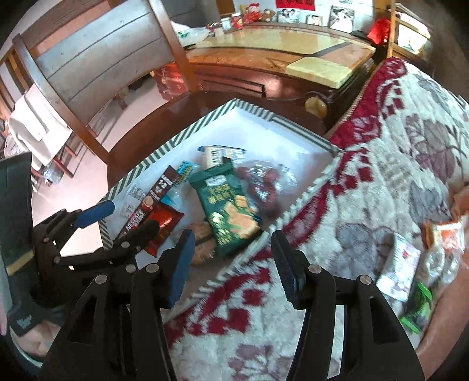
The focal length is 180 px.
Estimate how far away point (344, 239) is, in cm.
18.5
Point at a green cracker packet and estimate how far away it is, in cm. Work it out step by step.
Position in the image: (235, 226)
Edges: (206, 216), (247, 200)
Apparent size = sqrt((247 - 206)^2 + (216 - 200)^2) = 44 px
True size: about 4.6 cm
Distance from the camera = focal length * true size / apparent size = 180 * 4.6 / 44 = 18.8 cm
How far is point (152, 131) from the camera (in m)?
0.389
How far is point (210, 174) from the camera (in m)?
0.192
